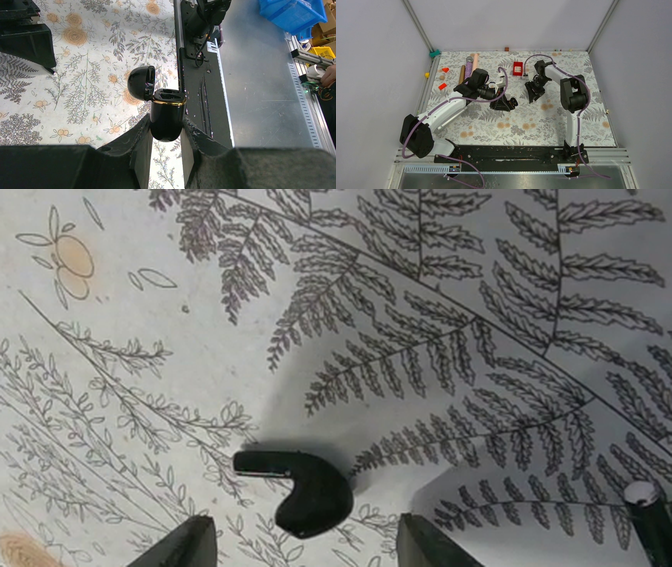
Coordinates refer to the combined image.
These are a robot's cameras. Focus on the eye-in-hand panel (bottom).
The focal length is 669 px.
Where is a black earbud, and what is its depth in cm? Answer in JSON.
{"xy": [298, 488], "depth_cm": 15.2}
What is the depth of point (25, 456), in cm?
21.5
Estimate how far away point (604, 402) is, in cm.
11.3
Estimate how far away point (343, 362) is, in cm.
13.3
